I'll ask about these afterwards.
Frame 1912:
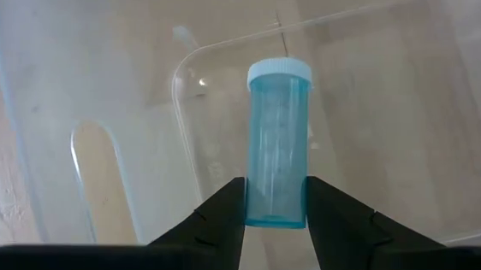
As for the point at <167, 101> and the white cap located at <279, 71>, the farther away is the point at <167, 101>.
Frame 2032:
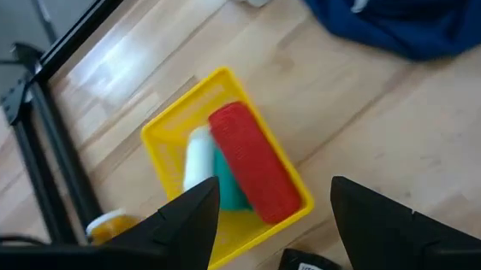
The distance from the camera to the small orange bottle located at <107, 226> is 12 inches.
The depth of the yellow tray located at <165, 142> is 12 inches.
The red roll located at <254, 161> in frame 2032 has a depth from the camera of 9 inches.
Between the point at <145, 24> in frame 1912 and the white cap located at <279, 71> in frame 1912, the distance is 3 inches.
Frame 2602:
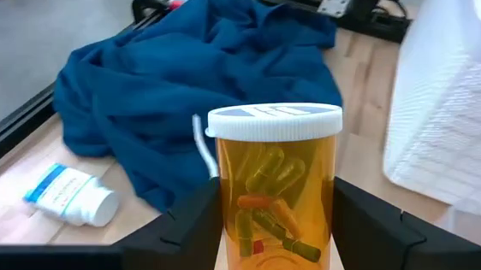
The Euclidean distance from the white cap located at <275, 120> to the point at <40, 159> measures 15 inches.
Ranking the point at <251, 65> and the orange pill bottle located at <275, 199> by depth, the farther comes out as the point at <251, 65>.
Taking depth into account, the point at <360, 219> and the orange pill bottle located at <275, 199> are 1 inch apart.
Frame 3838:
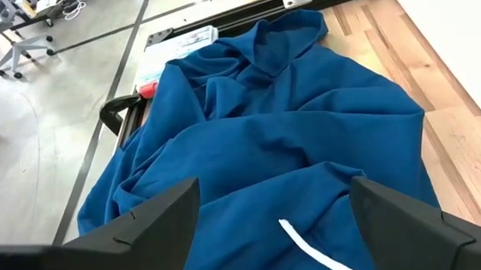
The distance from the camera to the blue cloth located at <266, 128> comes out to 10 inches.
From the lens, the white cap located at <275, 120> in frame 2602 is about 3 inches away.
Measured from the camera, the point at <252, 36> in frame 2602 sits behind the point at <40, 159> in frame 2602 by 3 inches.
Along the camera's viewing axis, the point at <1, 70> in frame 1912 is 6 inches out.
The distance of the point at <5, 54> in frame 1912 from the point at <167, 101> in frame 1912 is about 3 inches.
